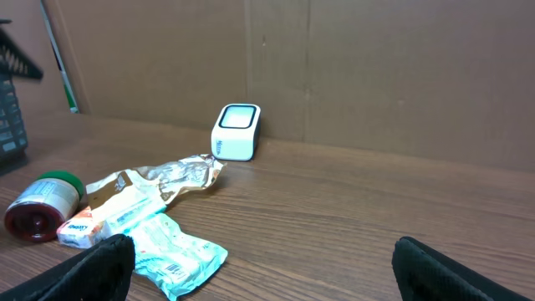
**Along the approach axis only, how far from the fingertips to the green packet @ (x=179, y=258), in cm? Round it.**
15

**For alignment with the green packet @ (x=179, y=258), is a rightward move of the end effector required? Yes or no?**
no

